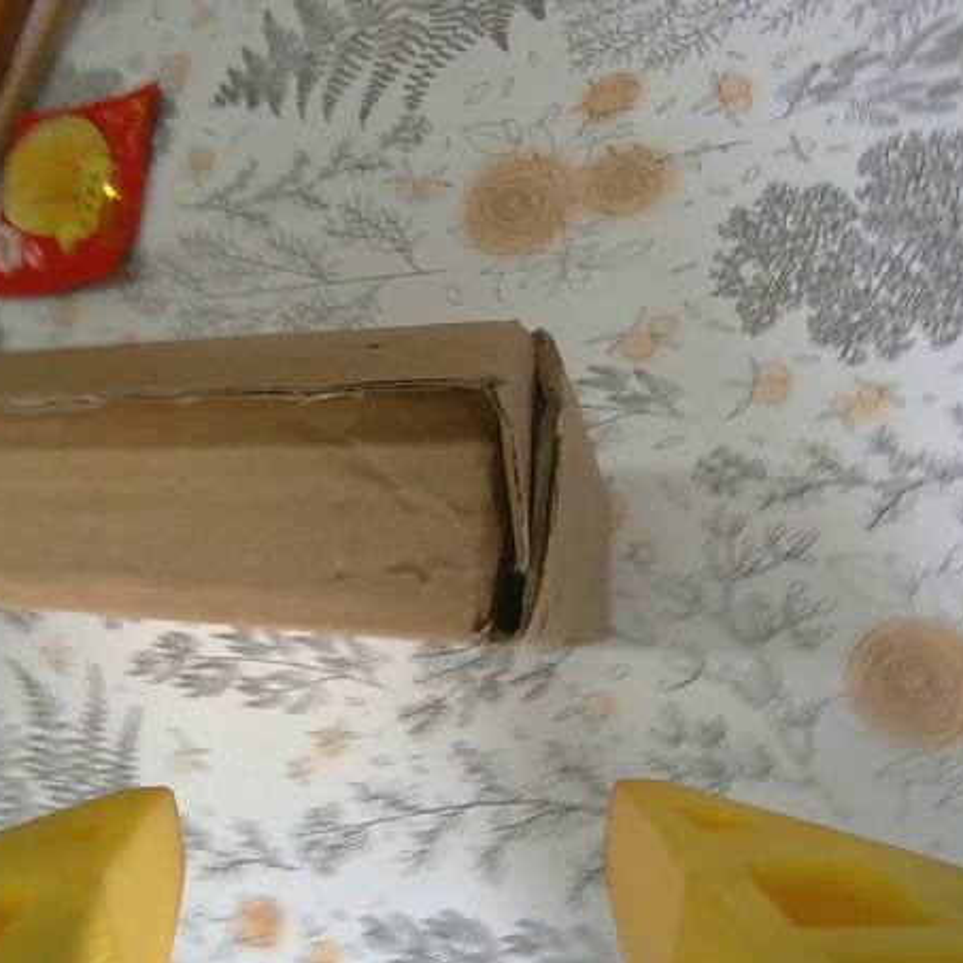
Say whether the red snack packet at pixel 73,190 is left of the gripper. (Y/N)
Y

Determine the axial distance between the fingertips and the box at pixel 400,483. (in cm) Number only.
5

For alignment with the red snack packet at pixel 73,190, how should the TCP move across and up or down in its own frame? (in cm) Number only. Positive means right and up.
-14, 4

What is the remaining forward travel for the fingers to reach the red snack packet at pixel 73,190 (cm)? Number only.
35

